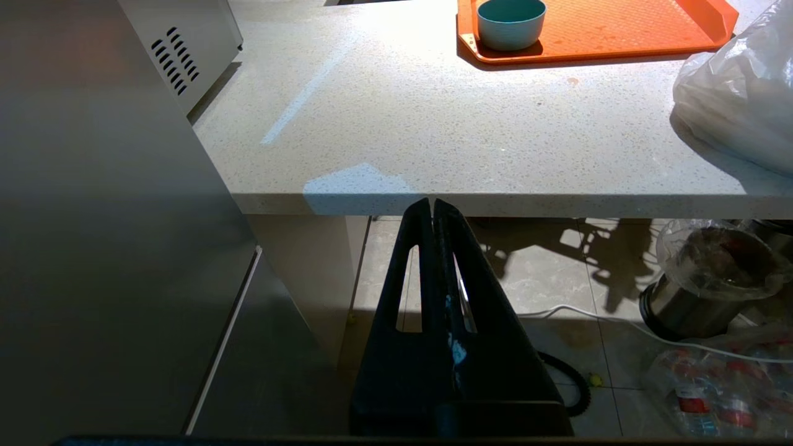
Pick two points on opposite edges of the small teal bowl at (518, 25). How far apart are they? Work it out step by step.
Physical span ≈ 9.9 cm
Opposite edges: (478, 25), (542, 25)
Apparent span = 542 - 478 = 64 px
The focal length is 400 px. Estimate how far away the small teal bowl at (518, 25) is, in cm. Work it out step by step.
Depth = focal length · physical span / apparent span = 400 · 9.9 / 64 = 61.9 cm
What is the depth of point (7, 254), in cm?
20.6
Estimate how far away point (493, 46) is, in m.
0.651
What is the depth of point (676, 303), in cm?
103.2
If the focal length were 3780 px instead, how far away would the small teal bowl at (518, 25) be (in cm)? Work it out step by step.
Depth = focal length · physical span / apparent span = 3780 · 9.9 / 64 = 584.7 cm
